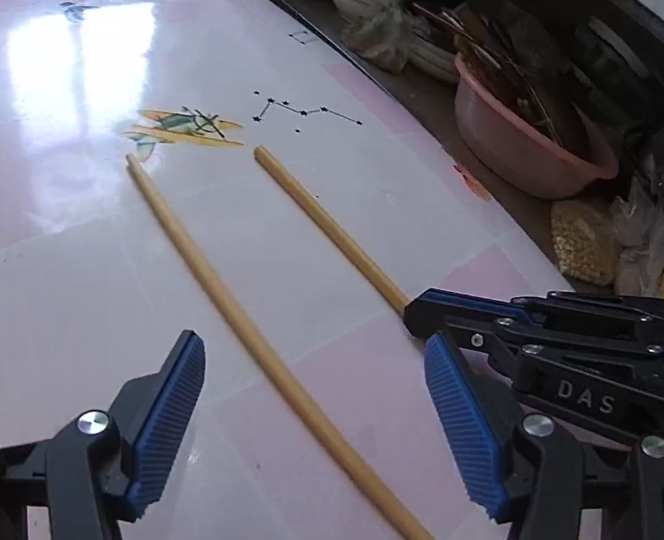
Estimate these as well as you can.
Query: How far into the scene is the spot at pixel column 450, row 284, counting from the camera?
Result: 22.2 cm
Query: which is nearer, the spot at pixel column 260, row 251 or the spot at pixel column 436, row 109
Result: The spot at pixel column 260, row 251
Query: Would you say the spot at pixel column 346, row 395 sits under 12 cm away from the camera?
Result: No
Query: Give the depth of the spot at pixel column 195, row 357 relative to the camera.
Result: 11.0 cm
